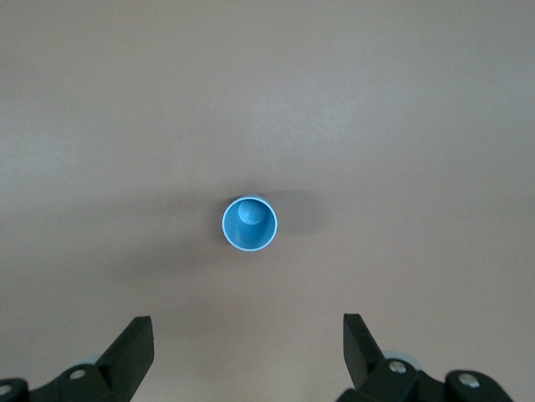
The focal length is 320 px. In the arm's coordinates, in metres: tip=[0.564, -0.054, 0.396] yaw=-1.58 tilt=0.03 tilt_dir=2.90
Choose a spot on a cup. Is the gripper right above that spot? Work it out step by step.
Cup: at (249, 218)
Spot straight below the gripper: (262, 204)
Gap right in the picture ~ -0.023 m
Gap up in the picture ~ -0.024 m
Picture right, in the arm's axes = (cos(yaw), sin(yaw)) = (cos(-1.58), sin(-1.58)) = (-0.009, -1.000)
Picture up, in the arm's axes = (-sin(yaw), cos(yaw)) = (1.000, -0.009)
Move = gap right * picture right + gap up * picture up = -0.023 * (-0.009, -1.000) + (-0.024) * (1.000, -0.009) = (-0.024, 0.023) m
Goal = tip + move = (0.564, -0.054) + (-0.024, 0.023) = (0.540, -0.031) m
Length of the move = sqrt((-0.024)**2 + 0.023**2) = 0.033 m
Lined up (within 0.02 m)? 0.033 >= 0.02, so no
